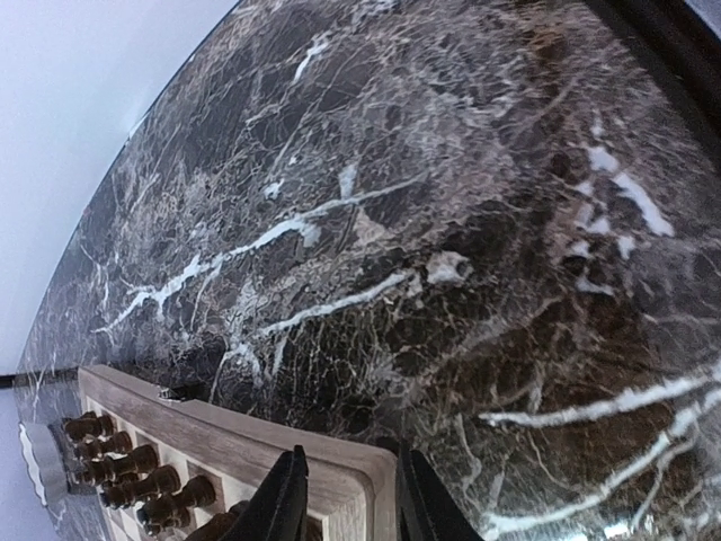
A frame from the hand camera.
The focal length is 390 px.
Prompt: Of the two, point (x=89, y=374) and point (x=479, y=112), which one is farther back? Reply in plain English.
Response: That's point (x=89, y=374).

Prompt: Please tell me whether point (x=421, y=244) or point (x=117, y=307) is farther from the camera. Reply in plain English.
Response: Point (x=117, y=307) is more distant.

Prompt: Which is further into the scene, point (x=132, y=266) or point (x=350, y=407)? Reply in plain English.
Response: I think point (x=132, y=266).

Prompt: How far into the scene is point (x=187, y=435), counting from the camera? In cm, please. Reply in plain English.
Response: It's about 17.3cm away.

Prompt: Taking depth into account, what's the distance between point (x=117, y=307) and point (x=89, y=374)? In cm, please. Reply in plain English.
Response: About 6.1cm, straight-line.

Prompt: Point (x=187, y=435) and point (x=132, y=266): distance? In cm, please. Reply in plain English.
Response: roughly 14.6cm

